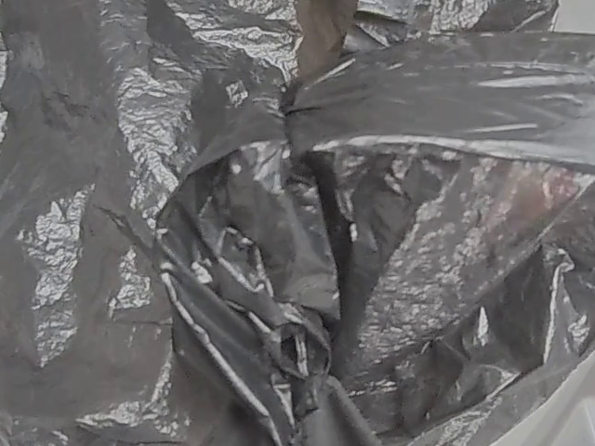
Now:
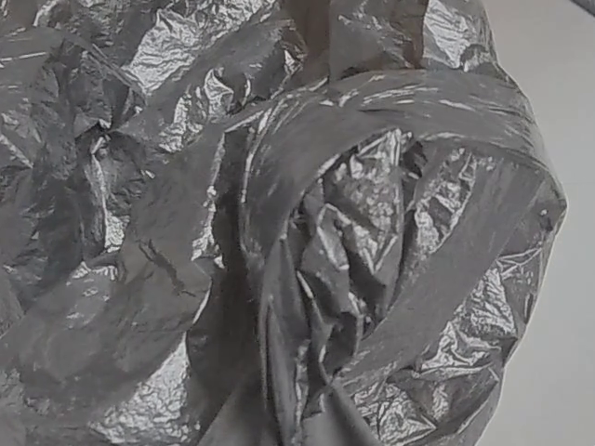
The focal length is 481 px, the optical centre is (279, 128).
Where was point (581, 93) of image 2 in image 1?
out of view
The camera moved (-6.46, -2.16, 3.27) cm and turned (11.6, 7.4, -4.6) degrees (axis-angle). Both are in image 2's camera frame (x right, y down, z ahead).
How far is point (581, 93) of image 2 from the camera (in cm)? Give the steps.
In image 1: out of view, so can't triangulate
Depth by eye ~ 79.7 cm
